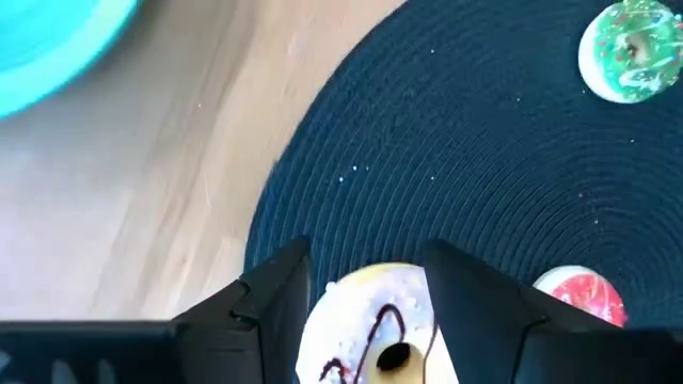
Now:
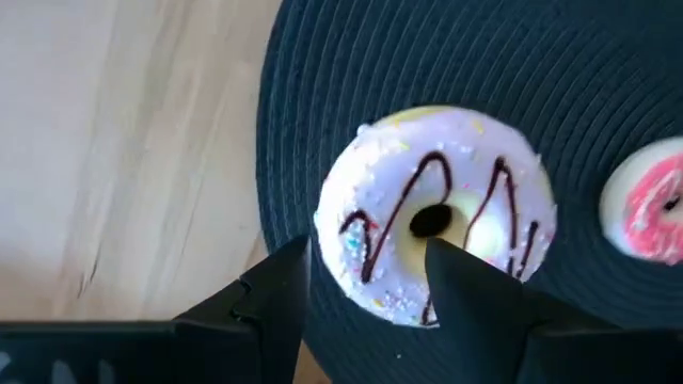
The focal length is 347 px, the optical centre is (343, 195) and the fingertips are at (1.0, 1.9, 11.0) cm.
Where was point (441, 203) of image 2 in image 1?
[399, 342]
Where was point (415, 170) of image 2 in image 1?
[375, 320]
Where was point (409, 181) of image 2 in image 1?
[371, 329]
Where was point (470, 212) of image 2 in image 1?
[423, 348]
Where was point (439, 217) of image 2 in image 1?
[400, 351]
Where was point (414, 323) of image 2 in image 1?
out of view
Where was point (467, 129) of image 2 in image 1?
[410, 284]
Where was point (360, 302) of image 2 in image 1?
out of view
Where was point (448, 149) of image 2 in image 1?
[398, 301]
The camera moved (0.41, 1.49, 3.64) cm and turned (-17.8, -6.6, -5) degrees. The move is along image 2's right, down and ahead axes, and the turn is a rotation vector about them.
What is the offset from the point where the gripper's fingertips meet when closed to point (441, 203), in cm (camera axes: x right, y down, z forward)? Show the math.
Match in image 1: (399, 342)
Lens distortion: small
Without the rotation = (399, 342) rotated by (17.8, 6.6, 5) degrees = (427, 234)
Shift in y = 234 - 203 = 31 px
Pixels from centre = 234 - 195 = 39 px
Depth = (focal length × move down - pixels from centre × move ahead) / shift = (347 × 1.49 - 39 × 3.64) / 31 = (517.03 - 141.96) / 31 = 375.07 / 31 = 12.1 cm
Right of the camera = (x - centre x) × depth / focal length = (441 - 343) × 12.1 / 347 = 3.4 cm
Down from the camera = (y - centre y) × depth / focal length = (203 - 195) × 12.1 / 347 = 0.3 cm
Offset = (right, down, depth) - fingertips = (3.4, 0.3, 12.1) - (1.0, 1.9, 11.0) = (2.4, -1.6, 1.1) cm
If I closed now, would that point be between the fingertips? no
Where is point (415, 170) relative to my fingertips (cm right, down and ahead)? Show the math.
Match in image 1: (375, 320)
Lens distortion: small
Without the rotation = (375, 320) rotated by (17.8, 6.6, 5) degrees = (407, 212)
Shift in y = 212 - 170 = 42 px
Pixels from centre = 212 - 195 = 17 px
Depth = (focal length × move down - pixels from centre × move ahead) / shift = (347 × 1.49 - 17 × 3.64) / 42 = (517.03 - 61.88) / 42 = 455.15 / 42 = 10.8 cm
Right of the camera = (x - centre x) × depth / focal length = (415 - 343) × 10.8 / 347 = 2.2 cm
Down from the camera = (y - centre y) × depth / focal length = (170 - 195) × 10.8 / 347 = -0.8 cm
Offset = (right, down, depth) - fingertips = (2.2, -0.8, 10.8) - (1.0, 1.9, 11.0) = (1.2, -2.7, -0.2) cm
If I closed now, would that point be between the fingertips? no
